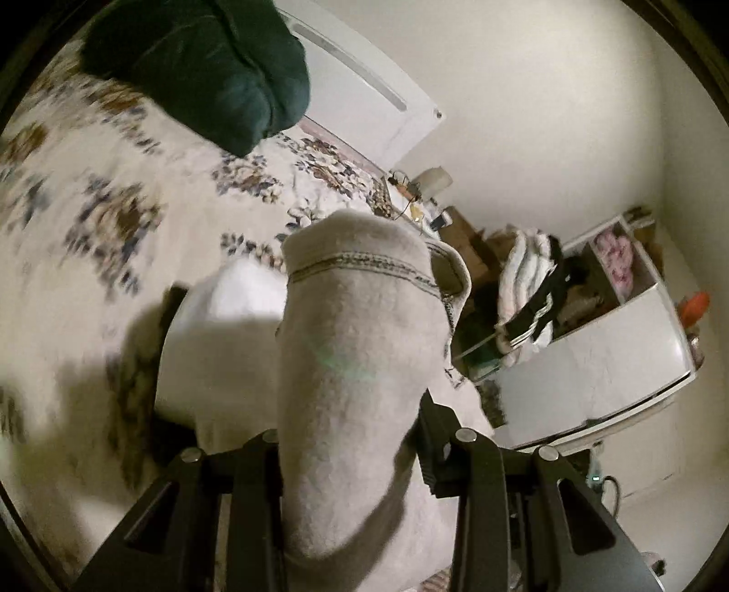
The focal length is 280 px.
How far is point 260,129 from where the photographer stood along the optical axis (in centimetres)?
63.2

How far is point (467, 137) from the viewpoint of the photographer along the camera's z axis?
52.06 inches

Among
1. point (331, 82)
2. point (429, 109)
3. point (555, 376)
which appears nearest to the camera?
point (331, 82)

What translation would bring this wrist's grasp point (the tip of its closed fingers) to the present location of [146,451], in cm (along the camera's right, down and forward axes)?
(-30.9, 16.8, 13.2)

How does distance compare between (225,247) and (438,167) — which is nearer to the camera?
(225,247)

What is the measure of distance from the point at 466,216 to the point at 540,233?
0.574 metres

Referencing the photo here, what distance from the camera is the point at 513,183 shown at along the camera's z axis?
5.308 ft

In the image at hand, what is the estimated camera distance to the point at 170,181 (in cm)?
45.0

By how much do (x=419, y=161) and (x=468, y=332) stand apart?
139.3cm

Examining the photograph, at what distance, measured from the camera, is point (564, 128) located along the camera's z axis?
118.0cm

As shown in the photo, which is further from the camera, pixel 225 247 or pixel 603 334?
pixel 603 334

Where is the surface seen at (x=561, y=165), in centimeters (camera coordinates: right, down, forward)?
(140.1, -102.7, 144.2)

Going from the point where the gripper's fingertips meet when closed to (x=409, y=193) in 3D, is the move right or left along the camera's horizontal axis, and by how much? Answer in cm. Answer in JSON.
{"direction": "right", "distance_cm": 25.4}

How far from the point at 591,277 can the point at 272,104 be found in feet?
9.859

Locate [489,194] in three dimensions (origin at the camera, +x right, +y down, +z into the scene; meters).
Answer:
(0.871, -0.802, 1.720)

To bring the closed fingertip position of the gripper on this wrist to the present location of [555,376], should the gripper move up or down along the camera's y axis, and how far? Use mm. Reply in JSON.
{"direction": "down", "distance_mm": 582}

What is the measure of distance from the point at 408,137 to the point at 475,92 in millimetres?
476

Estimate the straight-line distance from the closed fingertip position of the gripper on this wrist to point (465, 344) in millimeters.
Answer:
2306

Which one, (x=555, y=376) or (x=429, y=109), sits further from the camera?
(x=555, y=376)

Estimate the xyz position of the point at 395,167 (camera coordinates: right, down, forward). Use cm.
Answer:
(17.5, -82.8, 149.5)

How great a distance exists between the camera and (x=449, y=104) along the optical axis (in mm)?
1139

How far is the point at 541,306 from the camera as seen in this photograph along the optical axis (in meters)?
1.572

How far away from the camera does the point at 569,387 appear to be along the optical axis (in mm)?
1939

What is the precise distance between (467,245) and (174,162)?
158.8cm

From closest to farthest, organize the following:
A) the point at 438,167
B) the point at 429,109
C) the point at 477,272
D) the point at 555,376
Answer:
the point at 429,109 → the point at 438,167 → the point at 477,272 → the point at 555,376

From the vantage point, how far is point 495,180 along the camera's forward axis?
63.00 inches

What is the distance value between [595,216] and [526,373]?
1.685 metres
